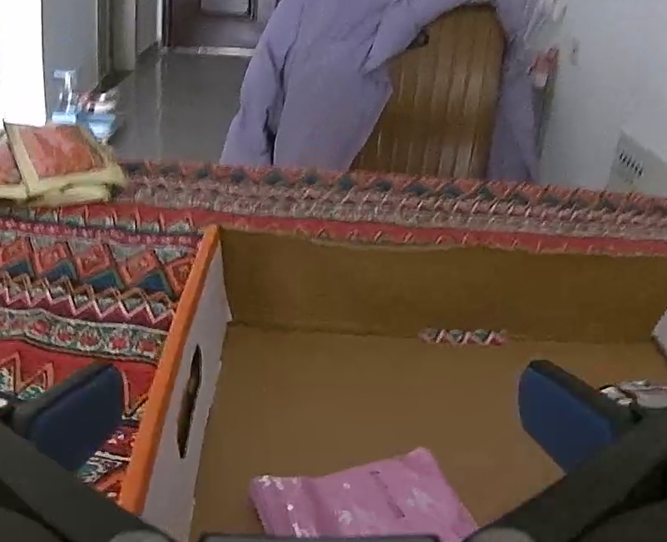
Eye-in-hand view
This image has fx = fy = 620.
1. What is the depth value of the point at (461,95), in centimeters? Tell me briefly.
The point at (461,95) lies at roughly 112.5 centimeters from the camera.
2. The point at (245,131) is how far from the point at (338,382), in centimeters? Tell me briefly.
The distance from the point at (338,382) to the point at (245,131) is 91.7 centimeters.
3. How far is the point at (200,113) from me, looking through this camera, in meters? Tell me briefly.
The estimated depth of the point at (200,113) from the camera is 3.126 meters.
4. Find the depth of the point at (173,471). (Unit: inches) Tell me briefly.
The camera sees the point at (173,471) at a depth of 9.4 inches.
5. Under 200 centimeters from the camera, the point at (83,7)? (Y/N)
N
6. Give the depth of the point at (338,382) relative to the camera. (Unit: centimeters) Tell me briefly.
The point at (338,382) has a depth from the camera of 35.9 centimeters.
